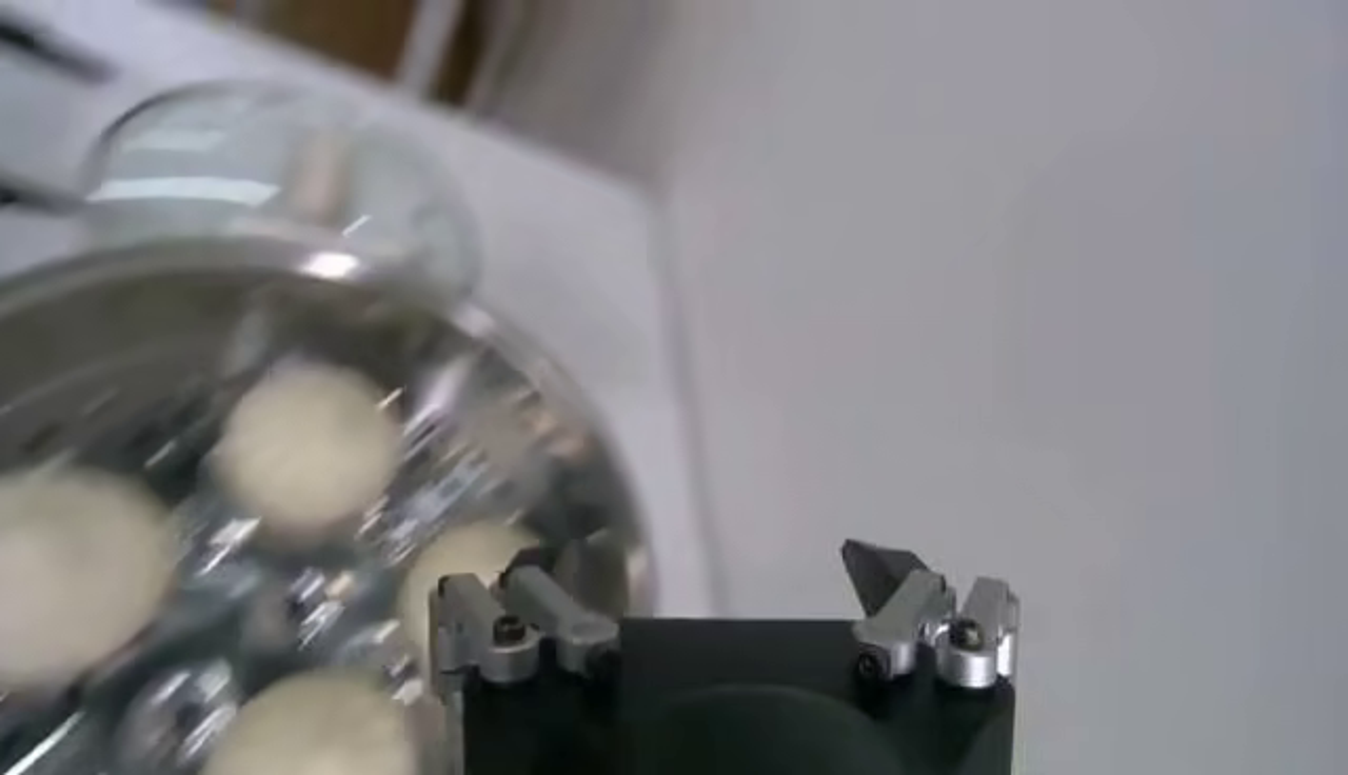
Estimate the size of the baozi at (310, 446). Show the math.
Real size ≈ 7.5 cm
Edge pixels: (253, 389), (367, 503)
Size in pixels = sqrt((367 - 253)^2 + (503 - 389)^2) = 161 px
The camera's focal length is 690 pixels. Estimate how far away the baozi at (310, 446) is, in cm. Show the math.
Depth = focal length * real size / size in pixels = 690 * 7.5 / 161 = 32.1 cm
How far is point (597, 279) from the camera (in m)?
0.74
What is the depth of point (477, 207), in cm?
70.2
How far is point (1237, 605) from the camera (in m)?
0.31
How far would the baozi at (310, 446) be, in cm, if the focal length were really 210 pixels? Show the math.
Depth = focal length * real size / size in pixels = 210 * 7.5 / 161 = 9.8 cm
